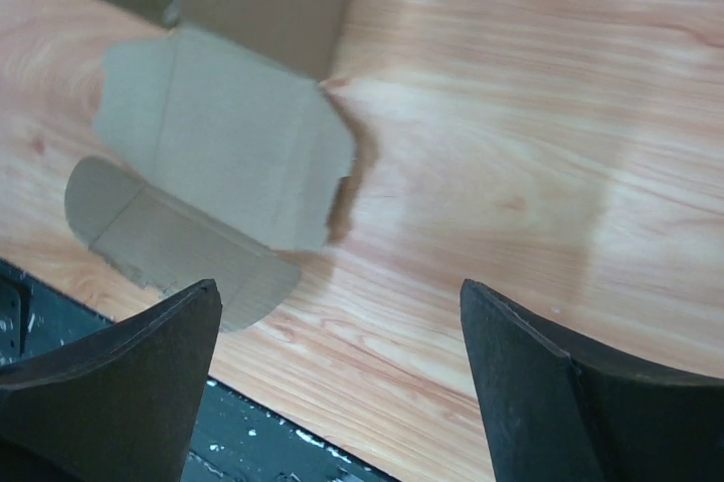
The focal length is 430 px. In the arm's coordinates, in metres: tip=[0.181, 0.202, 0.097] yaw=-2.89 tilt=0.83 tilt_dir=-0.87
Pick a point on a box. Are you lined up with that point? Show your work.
Box: pixel (223, 131)
Going straight down, the gripper lands at: (400, 250)
Offset right in the image ≈ -0.111 m
Offset up in the image ≈ 0.066 m
Image right, in the arm's axes = (cos(yaw), sin(yaw)) = (cos(-2.89), sin(-2.89)) = (-0.969, -0.249)
Image up, in the arm's axes = (-sin(yaw), cos(yaw)) = (0.249, -0.969)
Move = offset right × image right + offset up × image up = -0.111 × (-0.969, -0.249) + 0.066 × (0.249, -0.969) = (0.124, -0.036) m
New position = tip + move = (0.181, 0.202) + (0.124, -0.036) = (0.305, 0.166) m
Length of the move = √(0.124² + (-0.036)²) = 0.129 m
Lined up (within 0.02 m)? 0.129 ≥ 0.02, so no
